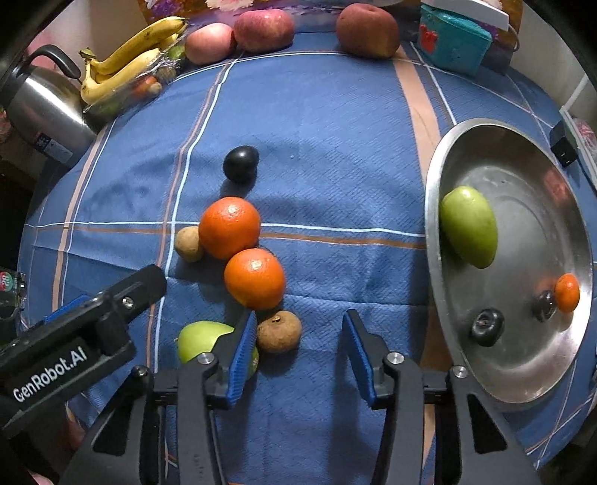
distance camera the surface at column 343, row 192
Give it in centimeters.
about 14.4 centimeters

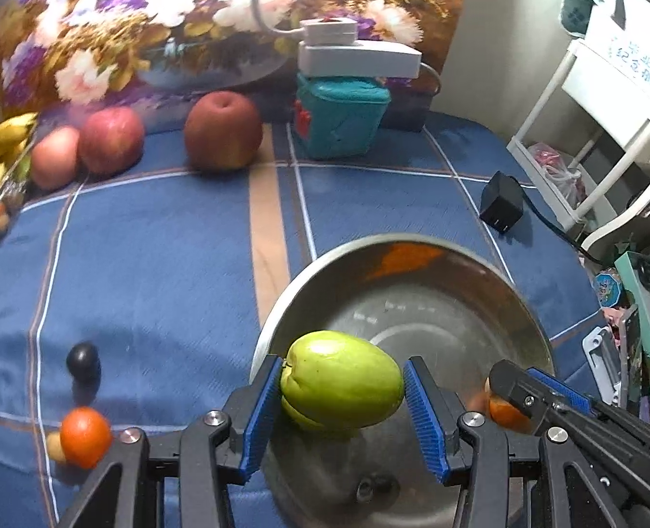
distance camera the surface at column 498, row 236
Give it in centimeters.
about 28.5 centimeters

